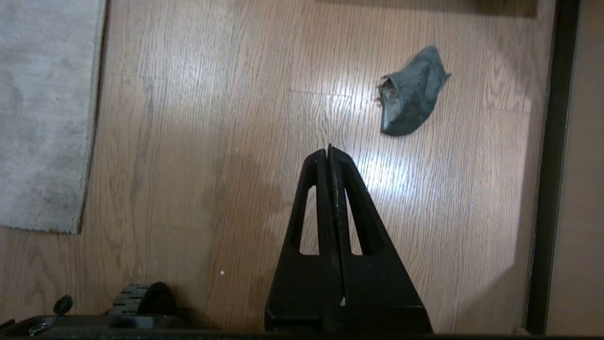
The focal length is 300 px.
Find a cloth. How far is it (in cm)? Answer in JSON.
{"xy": [412, 96], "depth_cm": 54.4}
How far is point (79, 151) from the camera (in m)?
0.627
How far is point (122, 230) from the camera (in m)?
0.631
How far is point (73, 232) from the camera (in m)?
0.625
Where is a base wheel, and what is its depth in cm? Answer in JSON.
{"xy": [142, 298], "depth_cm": 51.7}
